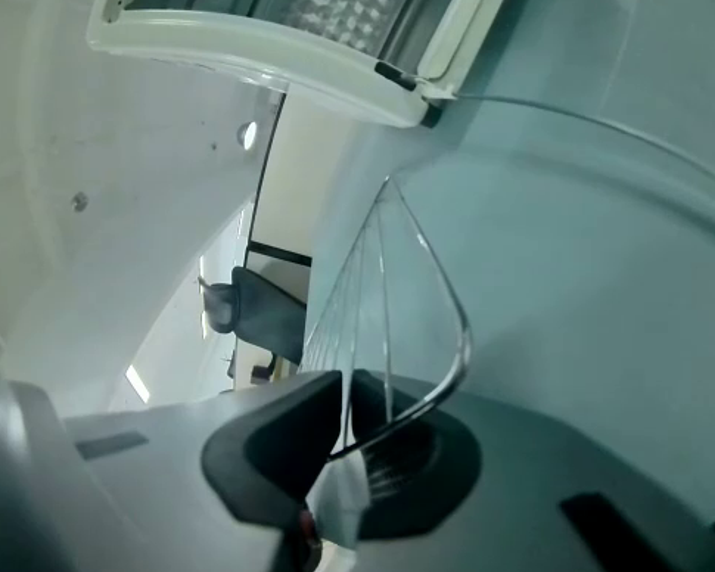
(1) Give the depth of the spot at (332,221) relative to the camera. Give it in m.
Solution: 0.469
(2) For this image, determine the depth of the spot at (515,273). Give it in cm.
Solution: 7.0
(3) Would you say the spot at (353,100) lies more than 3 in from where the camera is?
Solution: Yes.
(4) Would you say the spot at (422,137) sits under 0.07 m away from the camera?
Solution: No.
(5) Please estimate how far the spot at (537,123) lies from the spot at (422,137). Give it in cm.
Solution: 11.3
